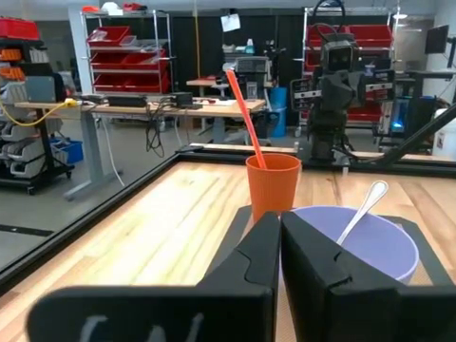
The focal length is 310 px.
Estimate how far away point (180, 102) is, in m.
2.151
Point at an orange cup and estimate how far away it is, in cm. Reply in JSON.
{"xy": [272, 181], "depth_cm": 42.9}
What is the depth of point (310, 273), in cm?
6.9
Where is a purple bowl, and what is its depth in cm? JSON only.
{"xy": [377, 241], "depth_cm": 35.5}
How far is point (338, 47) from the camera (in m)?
0.543
